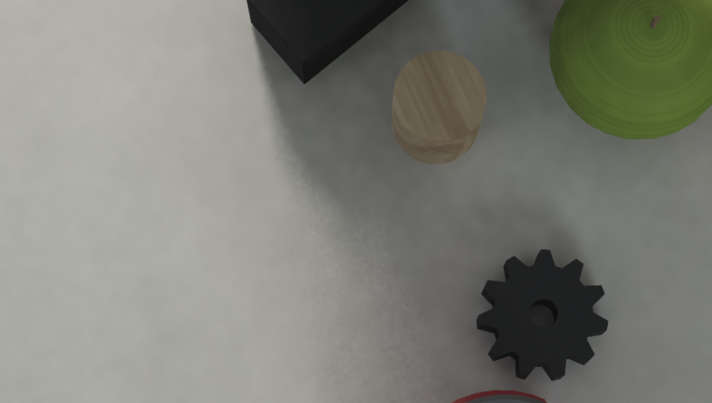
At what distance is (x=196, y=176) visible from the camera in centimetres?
78.9

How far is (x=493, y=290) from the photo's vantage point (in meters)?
0.762

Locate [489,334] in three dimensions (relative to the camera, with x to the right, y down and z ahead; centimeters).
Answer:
(5.8, 5.8, 77.5)

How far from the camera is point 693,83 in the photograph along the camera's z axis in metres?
0.735

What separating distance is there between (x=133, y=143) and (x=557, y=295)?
19.9 cm

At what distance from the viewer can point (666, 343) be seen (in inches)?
30.49

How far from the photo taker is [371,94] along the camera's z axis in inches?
31.37

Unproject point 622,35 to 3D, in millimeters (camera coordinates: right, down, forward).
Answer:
(110, -68, 730)

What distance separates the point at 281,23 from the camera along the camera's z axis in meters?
0.767

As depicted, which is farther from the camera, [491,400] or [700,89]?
[700,89]

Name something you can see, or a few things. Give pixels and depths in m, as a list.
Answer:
- gear (549,294): 0.762 m

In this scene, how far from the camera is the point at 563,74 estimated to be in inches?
29.54

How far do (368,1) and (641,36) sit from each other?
12.1 cm

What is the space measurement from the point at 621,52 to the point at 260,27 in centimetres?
16.3

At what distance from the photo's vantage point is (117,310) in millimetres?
778

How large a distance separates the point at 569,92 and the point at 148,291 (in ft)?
0.665

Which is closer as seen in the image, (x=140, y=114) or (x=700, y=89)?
(x=700, y=89)

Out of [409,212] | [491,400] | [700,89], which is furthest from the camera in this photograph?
[409,212]
